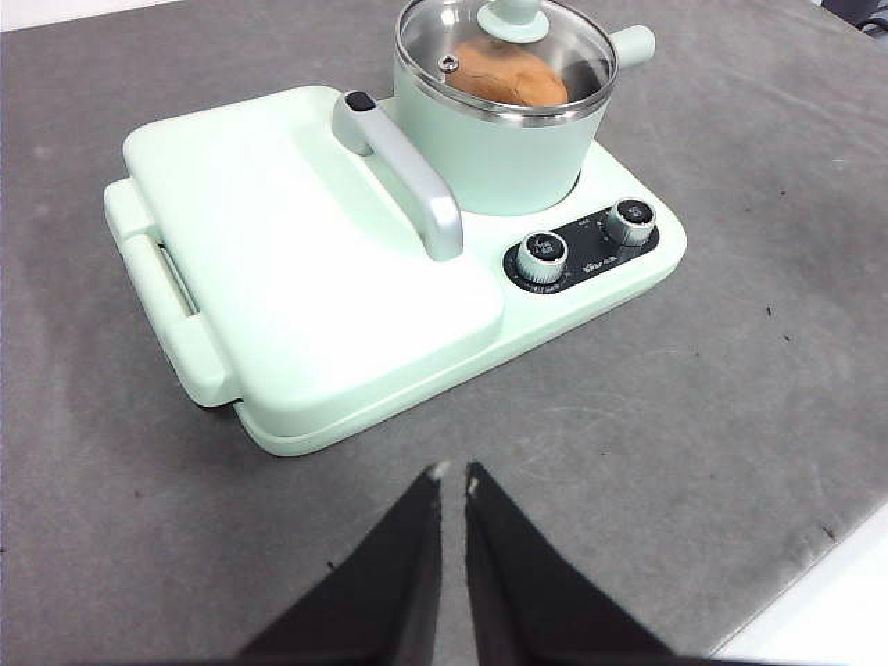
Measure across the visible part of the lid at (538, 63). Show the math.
Physical span: about 14.9 cm
Edge pixels: (401, 63), (616, 63)
Span in the image = 616 - 401 = 215 px
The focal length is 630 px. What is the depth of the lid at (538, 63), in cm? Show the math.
Distance from the camera = focal length * physical span / span in the image = 630 * 14.9 / 215 = 43.7 cm
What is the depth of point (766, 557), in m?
0.40
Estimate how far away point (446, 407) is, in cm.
43.4
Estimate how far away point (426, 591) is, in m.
0.10
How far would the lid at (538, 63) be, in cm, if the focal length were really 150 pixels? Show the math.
Distance from the camera = focal length * physical span / span in the image = 150 * 14.9 / 215 = 10.4 cm
